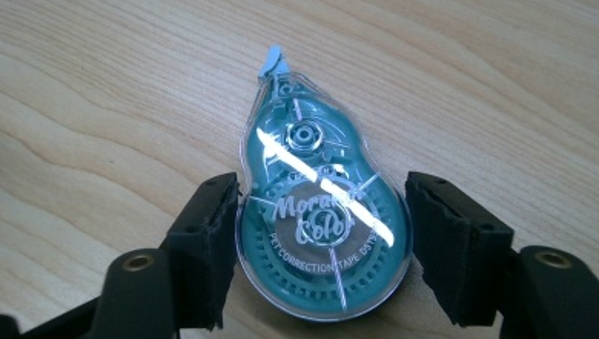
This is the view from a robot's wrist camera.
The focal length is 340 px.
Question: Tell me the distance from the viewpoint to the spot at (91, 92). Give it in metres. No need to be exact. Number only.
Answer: 0.13

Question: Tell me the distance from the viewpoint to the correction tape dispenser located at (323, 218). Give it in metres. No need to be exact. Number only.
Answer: 0.08

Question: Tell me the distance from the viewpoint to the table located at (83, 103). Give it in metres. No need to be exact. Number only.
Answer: 0.13

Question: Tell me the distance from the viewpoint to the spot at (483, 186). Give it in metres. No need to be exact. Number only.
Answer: 0.12

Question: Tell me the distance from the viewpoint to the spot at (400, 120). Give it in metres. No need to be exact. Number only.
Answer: 0.13

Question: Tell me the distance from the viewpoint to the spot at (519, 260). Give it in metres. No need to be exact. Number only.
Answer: 0.06

